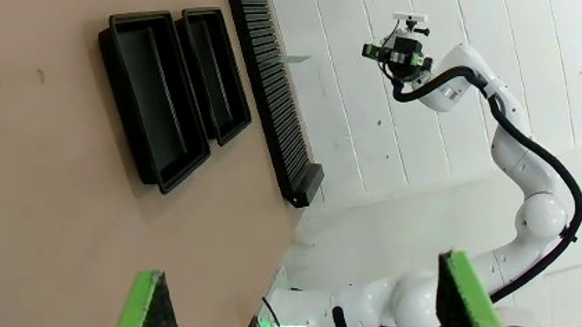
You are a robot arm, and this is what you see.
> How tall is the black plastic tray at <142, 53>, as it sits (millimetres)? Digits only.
26
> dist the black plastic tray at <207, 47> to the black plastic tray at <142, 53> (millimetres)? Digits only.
177
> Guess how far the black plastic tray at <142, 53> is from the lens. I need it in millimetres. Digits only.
548
